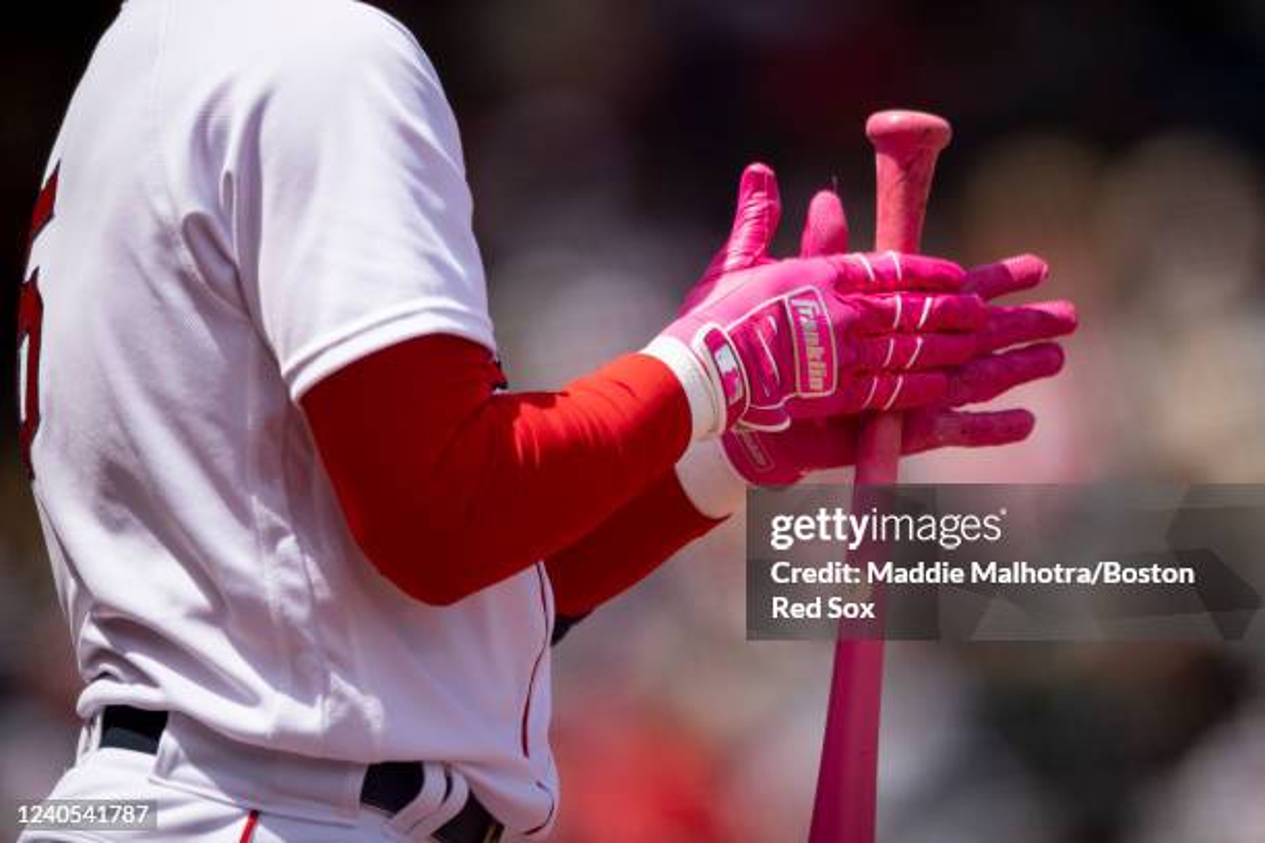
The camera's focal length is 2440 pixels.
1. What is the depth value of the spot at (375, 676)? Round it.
approximately 4 feet
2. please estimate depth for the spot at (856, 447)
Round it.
approximately 5 feet
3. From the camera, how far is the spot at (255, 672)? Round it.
approximately 4 feet
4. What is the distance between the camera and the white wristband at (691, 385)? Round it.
approximately 4 feet
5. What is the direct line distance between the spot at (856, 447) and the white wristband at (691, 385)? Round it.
approximately 1 foot
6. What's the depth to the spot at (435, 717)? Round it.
approximately 4 feet
